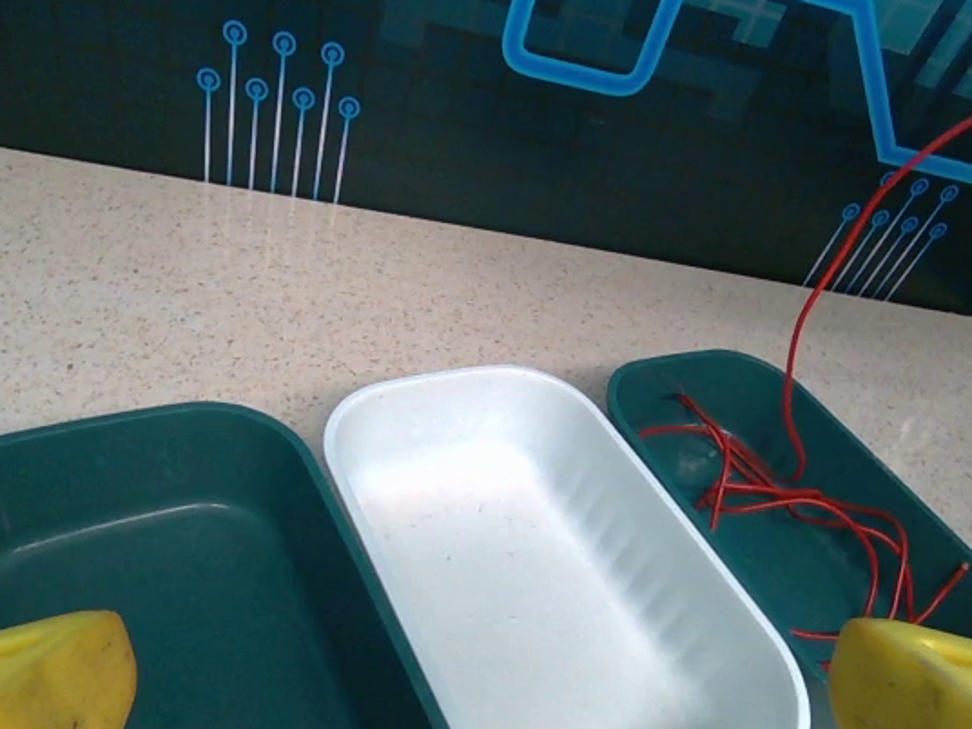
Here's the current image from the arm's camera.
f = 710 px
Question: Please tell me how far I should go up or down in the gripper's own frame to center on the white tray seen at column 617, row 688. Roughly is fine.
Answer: Move 22 centimeters down.

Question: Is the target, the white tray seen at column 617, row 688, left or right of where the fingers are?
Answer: Hmm, right.

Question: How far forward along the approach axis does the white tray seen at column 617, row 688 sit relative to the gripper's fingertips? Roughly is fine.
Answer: 18 centimeters more.

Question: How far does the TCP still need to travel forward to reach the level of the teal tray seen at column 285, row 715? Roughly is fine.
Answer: 14 centimeters ahead.

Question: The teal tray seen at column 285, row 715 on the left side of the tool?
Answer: yes

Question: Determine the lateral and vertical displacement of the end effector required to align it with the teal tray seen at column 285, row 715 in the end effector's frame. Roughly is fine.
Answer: Move 8 centimeters left and 19 centimeters down.

